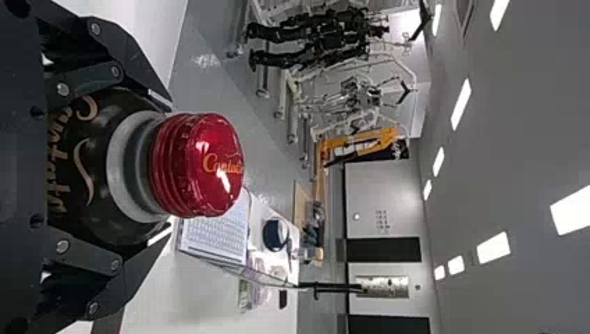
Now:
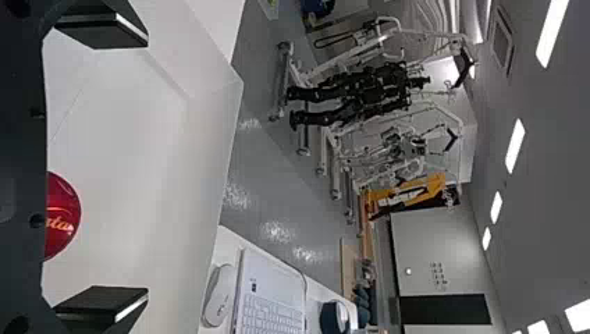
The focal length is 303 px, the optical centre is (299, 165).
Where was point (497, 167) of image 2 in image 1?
[444, 124]
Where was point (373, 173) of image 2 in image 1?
[331, 121]
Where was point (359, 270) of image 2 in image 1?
[310, 211]
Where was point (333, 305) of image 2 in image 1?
[275, 222]
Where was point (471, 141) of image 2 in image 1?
[424, 96]
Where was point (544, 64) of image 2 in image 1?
[495, 27]
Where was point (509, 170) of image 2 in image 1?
[454, 127]
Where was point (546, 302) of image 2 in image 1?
[464, 240]
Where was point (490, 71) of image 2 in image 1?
[450, 28]
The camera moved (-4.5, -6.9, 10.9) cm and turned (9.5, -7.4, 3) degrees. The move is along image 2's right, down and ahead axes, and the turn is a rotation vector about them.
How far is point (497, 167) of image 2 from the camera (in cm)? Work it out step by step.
Match in image 1: (444, 124)
Lens distortion: small
Without the rotation = (444, 124) rotated by (-9.5, 7.4, -3) degrees = (492, 164)
Parallax in x = 492 - 497 = -5 px, too small to triangulate
Estimated depth ~ 572.6 cm
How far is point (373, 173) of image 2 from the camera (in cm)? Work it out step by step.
Match in image 1: (331, 121)
Lens distortion: small
Without the rotation = (331, 121) rotated by (-9.5, 7.4, -3) degrees = (370, 169)
Parallax in y = 169 - 173 = -4 px, too small to triangulate
Estimated depth ~ 499.8 cm
